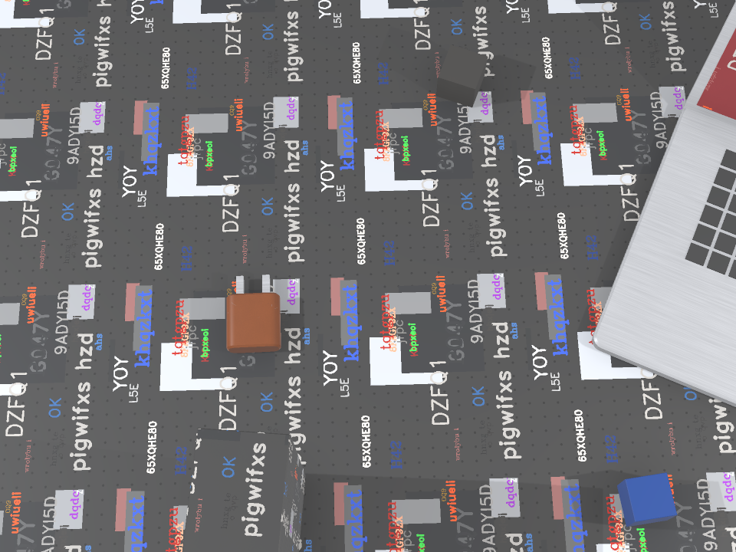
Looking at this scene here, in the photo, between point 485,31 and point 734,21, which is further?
point 485,31

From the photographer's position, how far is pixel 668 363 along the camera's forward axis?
934 millimetres

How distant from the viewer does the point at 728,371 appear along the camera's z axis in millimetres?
931

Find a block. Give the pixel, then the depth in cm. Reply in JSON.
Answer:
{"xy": [646, 499], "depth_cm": 87.7}

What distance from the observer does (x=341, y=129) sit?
3.344 feet

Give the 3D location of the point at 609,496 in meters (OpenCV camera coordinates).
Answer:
(0.192, 0.176, 0.911)

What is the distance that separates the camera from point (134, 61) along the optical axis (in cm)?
104.3

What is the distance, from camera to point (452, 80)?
996 mm

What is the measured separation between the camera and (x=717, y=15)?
105.4cm

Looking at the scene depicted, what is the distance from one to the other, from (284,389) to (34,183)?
0.291m

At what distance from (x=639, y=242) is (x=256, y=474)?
40.6 centimetres

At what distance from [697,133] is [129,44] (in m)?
0.517

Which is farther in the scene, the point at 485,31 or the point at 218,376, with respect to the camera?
the point at 485,31

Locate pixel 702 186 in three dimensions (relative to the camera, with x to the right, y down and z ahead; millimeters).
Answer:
(288, -77, 985)

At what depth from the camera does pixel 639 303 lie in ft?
3.119

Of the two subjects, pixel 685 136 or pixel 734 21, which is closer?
pixel 734 21

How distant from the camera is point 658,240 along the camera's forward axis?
96.9 centimetres

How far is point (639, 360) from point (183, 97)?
0.461 m
